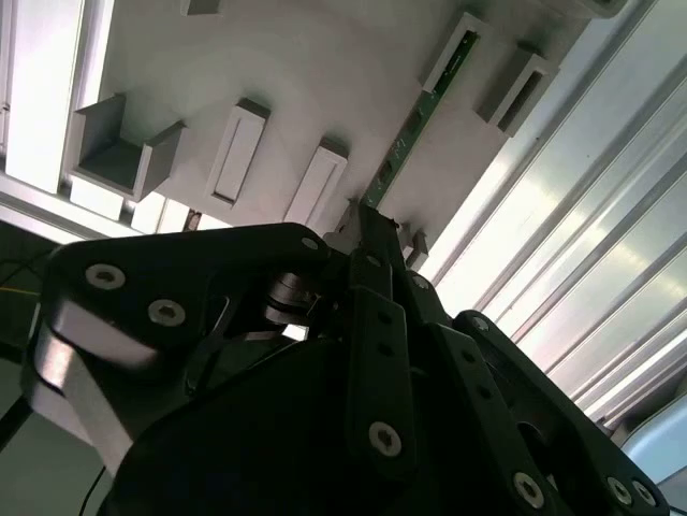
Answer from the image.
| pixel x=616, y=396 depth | 33.4 cm |
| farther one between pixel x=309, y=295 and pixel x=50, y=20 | Pixel x=50, y=20 |
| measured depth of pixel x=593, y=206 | 25.3 cm |
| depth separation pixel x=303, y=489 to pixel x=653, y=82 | 15.6 cm |
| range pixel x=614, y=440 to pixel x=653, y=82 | 27.7 cm |
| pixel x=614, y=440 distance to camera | 34.2 cm |
